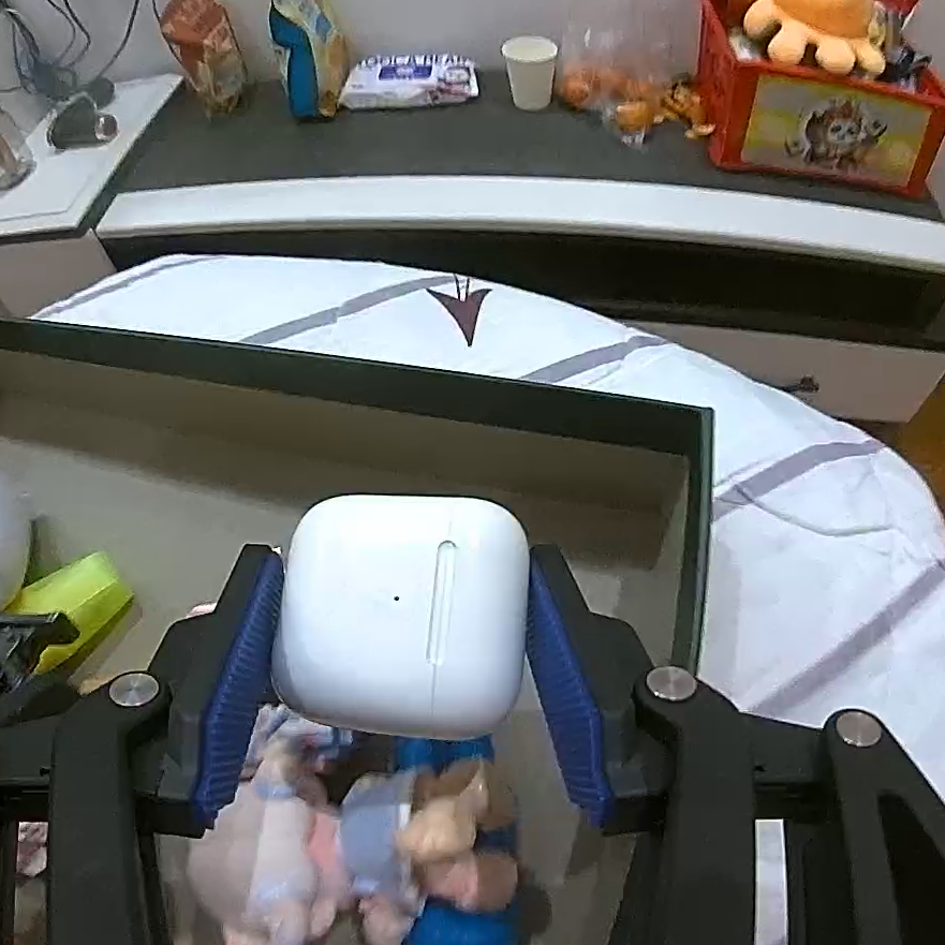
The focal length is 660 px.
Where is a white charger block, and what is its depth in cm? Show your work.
Location: (405, 594)
Opposite edges: (281, 609), (525, 621)
Span in pixels = sqrt((525 - 281)**2 + (621 - 609)**2) = 244 px
Physical span ~ 4.0 cm
Distance = focal length * physical span / span in pixels = 660 * 4.0 / 244 = 10.8 cm
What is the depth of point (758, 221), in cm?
67.5
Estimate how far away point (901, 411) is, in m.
0.828
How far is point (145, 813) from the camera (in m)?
0.061
